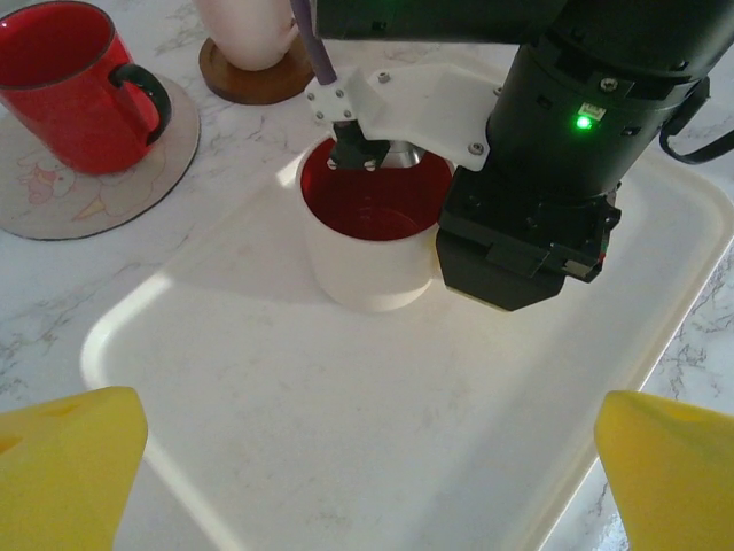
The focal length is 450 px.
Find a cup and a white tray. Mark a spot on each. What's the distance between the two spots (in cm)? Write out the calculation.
Cup: at (72, 85), depth: about 27.4 cm
White tray: at (317, 425), depth: about 25.5 cm
Gap across the image: about 25.4 cm
Depth gap = 27.4 - 25.5 = 1.9 cm
Straight-line distance = sqrt(gap across the image^2 + depth gap^2) = sqrt(25.4^2 + 1.9^2) = 25.5 cm
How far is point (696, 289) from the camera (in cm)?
28.2
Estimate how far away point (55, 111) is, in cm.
28.3
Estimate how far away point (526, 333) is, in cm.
27.8
